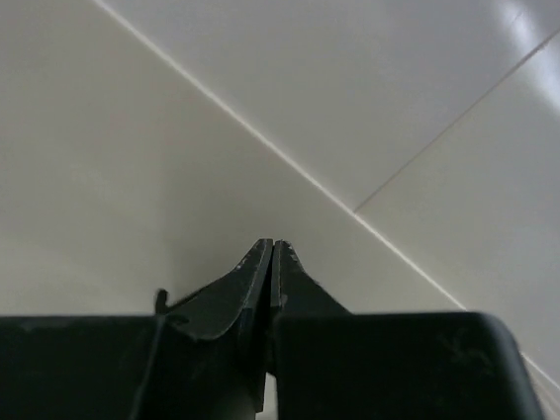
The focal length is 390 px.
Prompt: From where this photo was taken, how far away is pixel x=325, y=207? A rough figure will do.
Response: About 57 cm

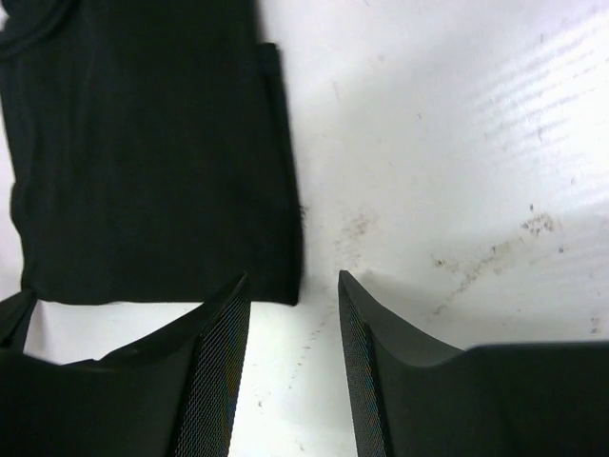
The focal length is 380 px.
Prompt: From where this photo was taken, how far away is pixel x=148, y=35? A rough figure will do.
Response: About 24 cm

